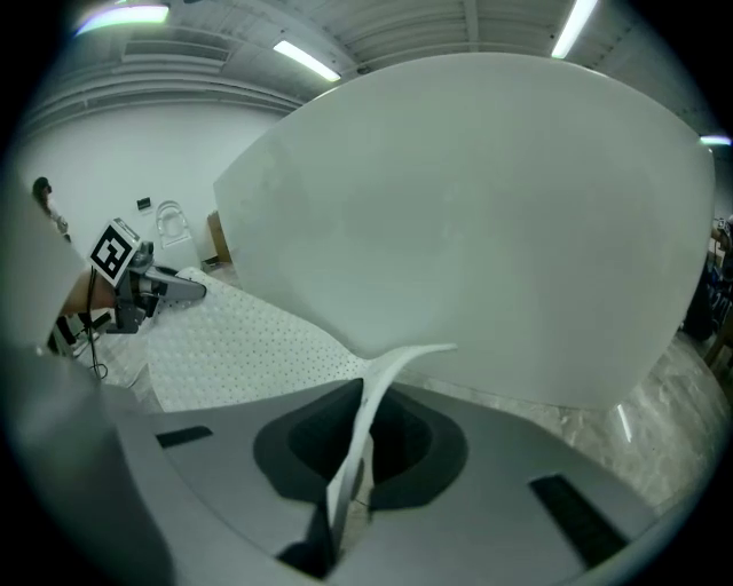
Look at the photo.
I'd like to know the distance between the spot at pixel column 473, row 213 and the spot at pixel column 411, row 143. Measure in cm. approx 16.0 centimetres
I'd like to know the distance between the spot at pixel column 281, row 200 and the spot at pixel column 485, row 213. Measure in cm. approx 49.5 centimetres
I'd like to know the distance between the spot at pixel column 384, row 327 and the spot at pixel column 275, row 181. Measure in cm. approx 50.4 centimetres
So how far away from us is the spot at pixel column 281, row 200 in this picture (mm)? About 424 millimetres.
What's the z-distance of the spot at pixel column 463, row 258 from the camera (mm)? 277 millimetres.
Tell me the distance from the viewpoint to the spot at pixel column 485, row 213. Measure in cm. Looks like 23.5 centimetres.
